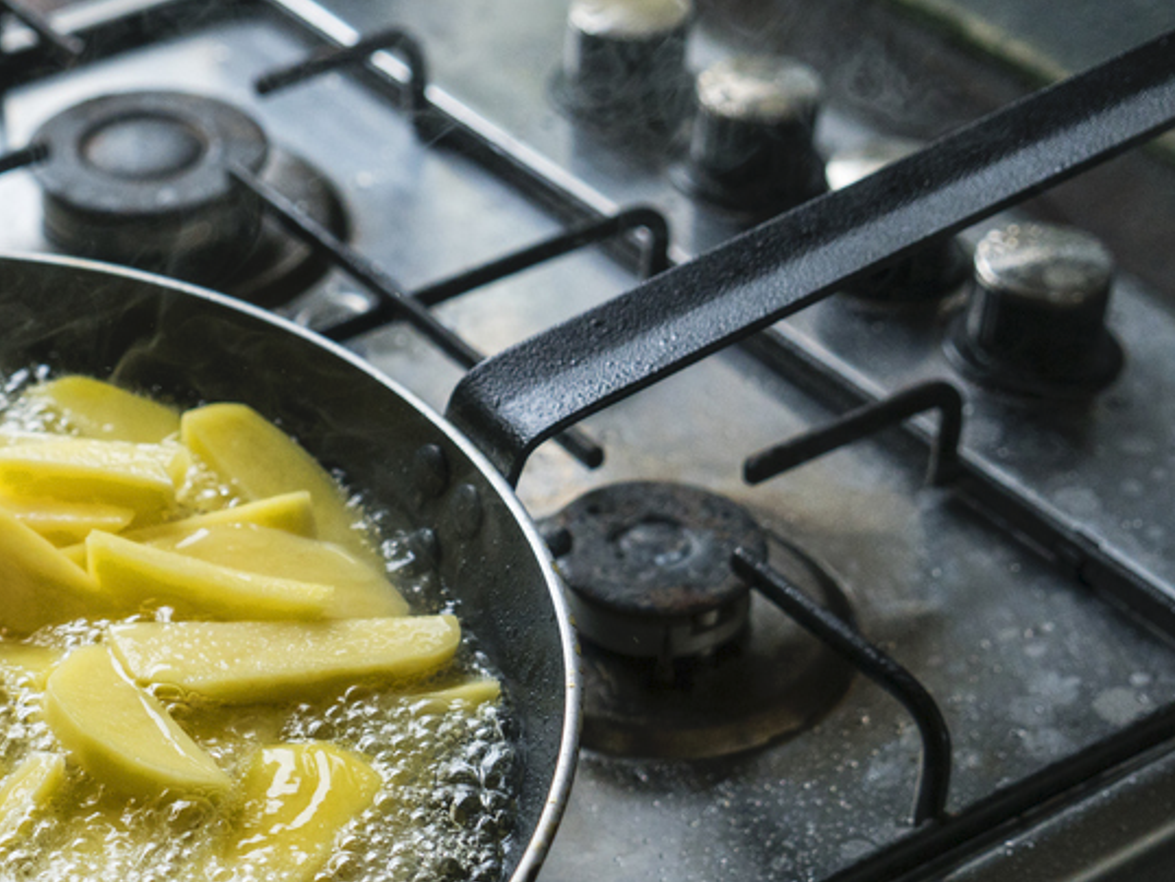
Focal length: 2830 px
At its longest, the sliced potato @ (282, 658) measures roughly 6.6 cm.
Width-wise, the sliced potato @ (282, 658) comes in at 1.5 cm.
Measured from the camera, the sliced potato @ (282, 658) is 56.6 cm away.
